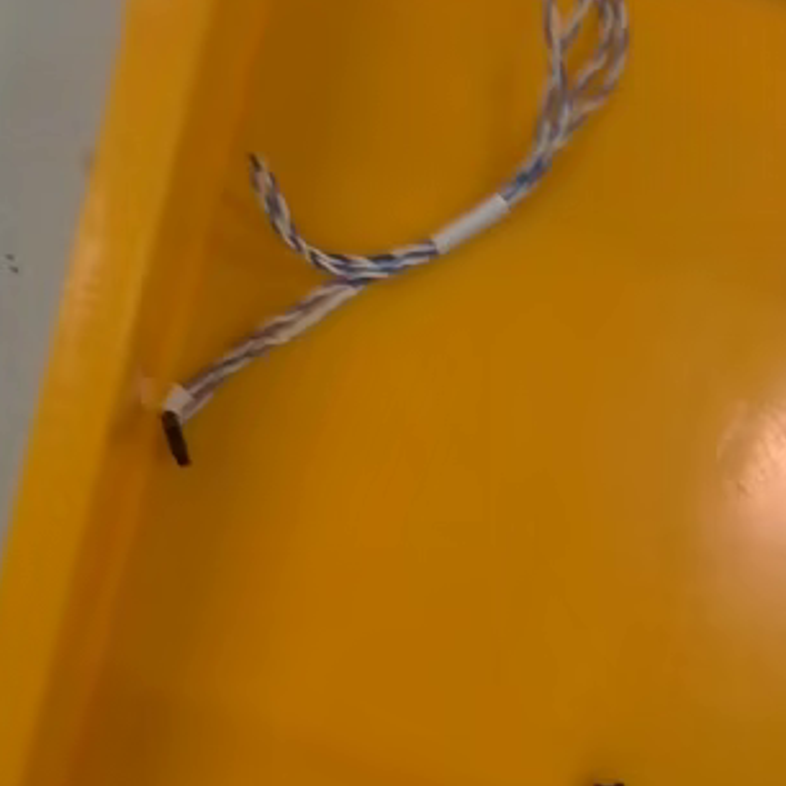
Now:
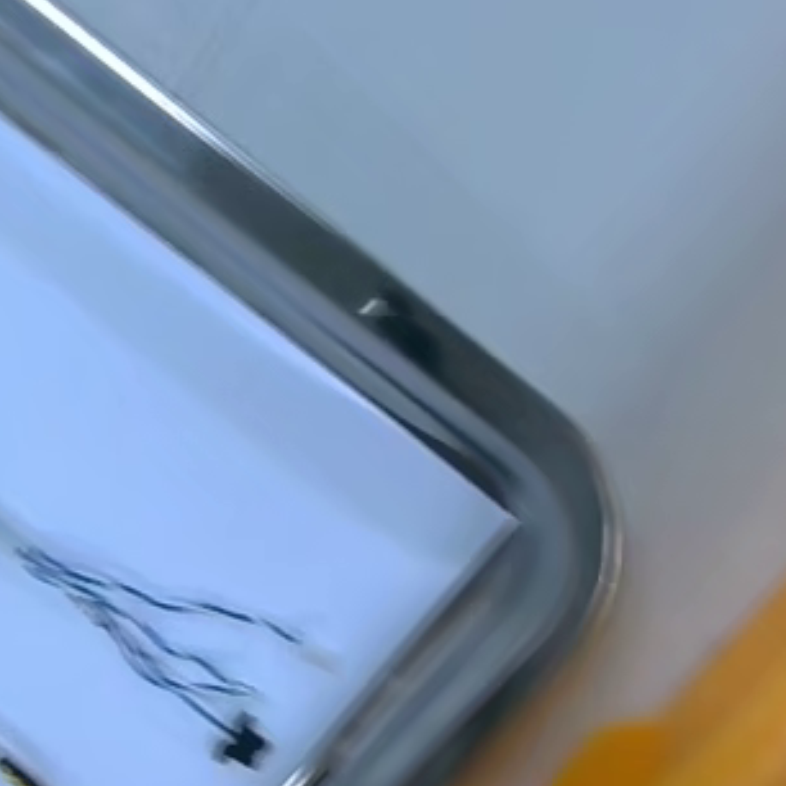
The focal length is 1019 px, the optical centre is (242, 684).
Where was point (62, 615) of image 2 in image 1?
out of view
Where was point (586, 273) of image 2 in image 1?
out of view
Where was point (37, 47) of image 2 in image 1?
out of view
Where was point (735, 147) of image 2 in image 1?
out of view
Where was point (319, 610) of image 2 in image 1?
out of view
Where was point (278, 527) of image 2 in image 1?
out of view
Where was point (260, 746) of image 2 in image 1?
out of view
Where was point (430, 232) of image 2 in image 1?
out of view
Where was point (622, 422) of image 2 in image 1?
out of view
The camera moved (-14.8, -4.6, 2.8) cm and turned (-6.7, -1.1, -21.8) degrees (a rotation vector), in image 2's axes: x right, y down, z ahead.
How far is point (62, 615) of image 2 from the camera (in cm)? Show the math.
Same point in image 1: out of view, so can't triangulate
Depth ≈ 27.0 cm
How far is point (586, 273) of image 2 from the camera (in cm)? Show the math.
Same point in image 1: out of view, so can't triangulate
Depth ≈ 23.5 cm
